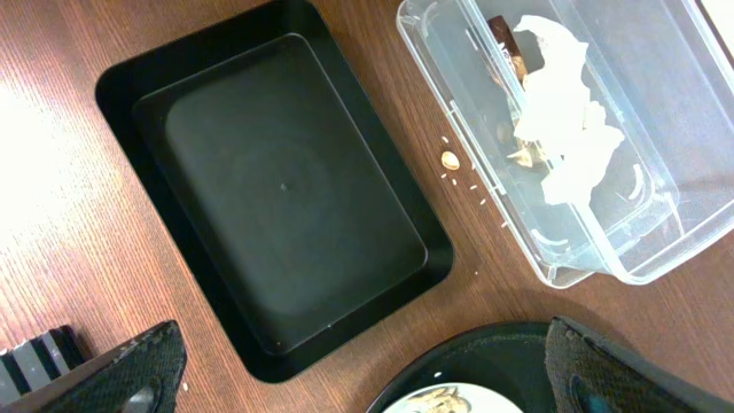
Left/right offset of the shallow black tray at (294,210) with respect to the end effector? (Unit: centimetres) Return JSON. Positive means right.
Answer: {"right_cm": -6.5}
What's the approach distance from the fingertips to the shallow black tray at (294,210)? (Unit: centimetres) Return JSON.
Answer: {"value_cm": 22.4}
